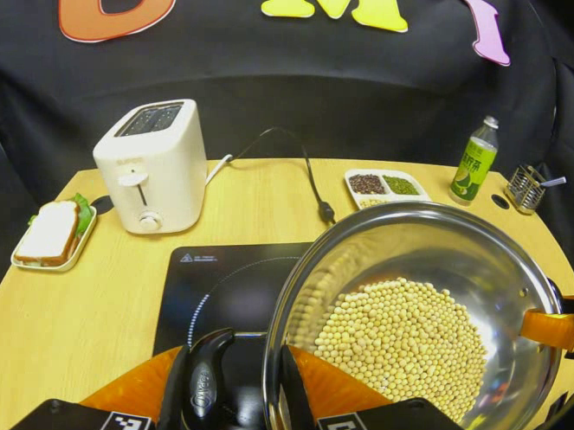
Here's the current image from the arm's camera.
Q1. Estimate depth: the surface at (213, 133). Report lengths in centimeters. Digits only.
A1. 56.5

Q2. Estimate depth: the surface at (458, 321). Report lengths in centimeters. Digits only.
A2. 19.6

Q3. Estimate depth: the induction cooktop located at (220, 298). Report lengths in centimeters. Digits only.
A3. 24.9

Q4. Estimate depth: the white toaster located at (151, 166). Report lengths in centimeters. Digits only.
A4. 29.1

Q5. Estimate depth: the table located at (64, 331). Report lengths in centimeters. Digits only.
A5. 22.3

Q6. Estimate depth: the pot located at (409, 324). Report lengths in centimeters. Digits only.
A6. 19.2

